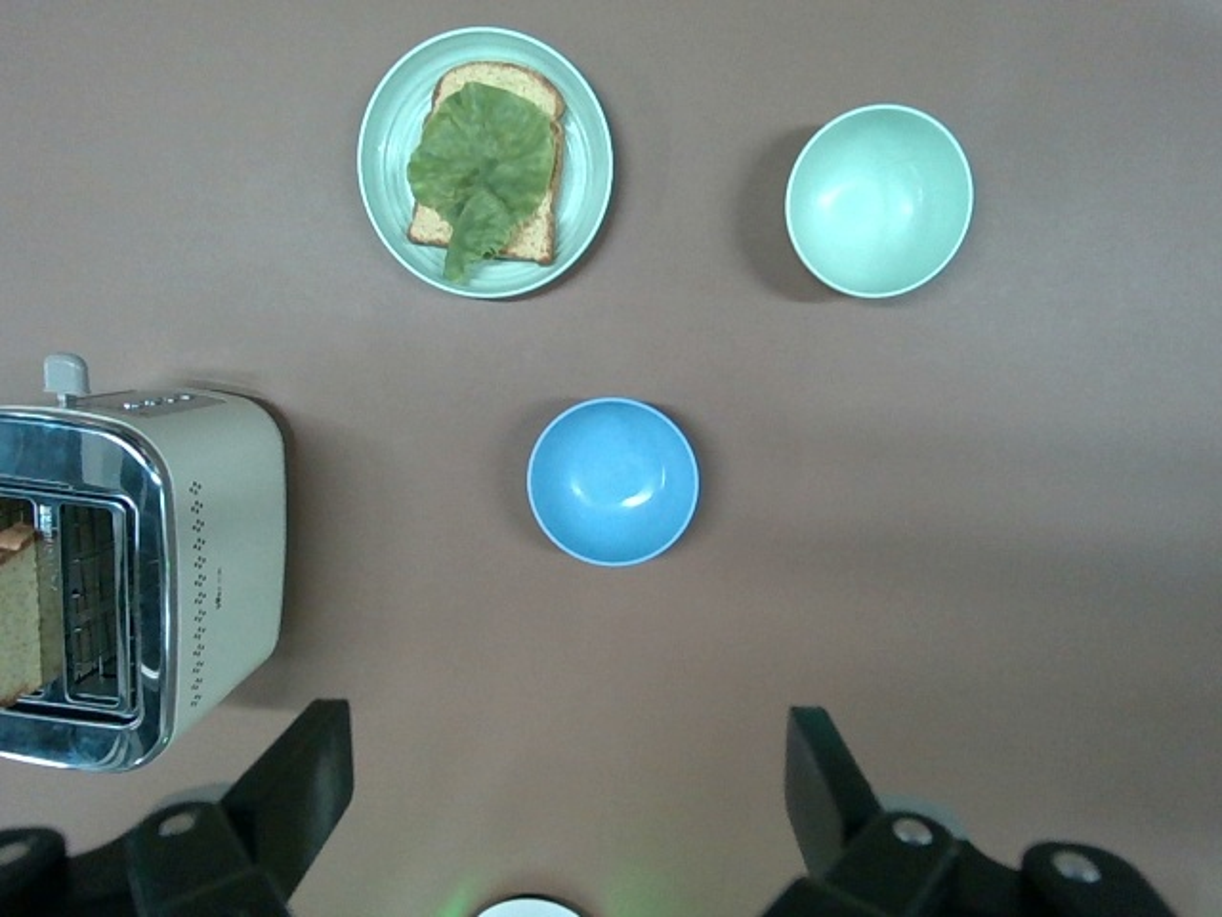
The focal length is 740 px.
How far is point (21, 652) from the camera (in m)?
0.48
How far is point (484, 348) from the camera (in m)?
0.62
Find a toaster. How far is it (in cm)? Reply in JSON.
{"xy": [144, 574], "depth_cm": 48.2}
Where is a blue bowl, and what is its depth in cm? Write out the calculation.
Pixel: (613, 482)
Edges: (527, 482), (699, 482)
Apparent span = 699 - 527 = 172 px
True span ~ 14.0 cm
Distance = focal length * true span / apparent span = 740 * 14.0 / 172 = 60.2 cm
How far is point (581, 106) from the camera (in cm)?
56.8
